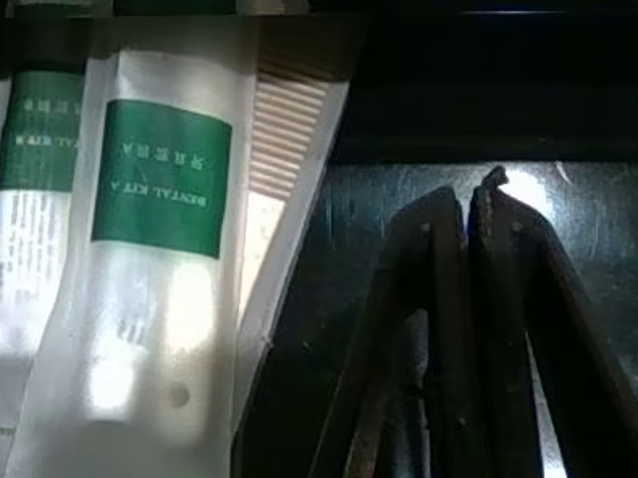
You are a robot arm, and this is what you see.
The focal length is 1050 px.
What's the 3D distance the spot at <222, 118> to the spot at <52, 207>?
3.8 cm
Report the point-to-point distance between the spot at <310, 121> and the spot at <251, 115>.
1.3 cm
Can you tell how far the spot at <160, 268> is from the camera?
20.4 cm
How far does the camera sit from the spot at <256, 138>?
22.7 cm
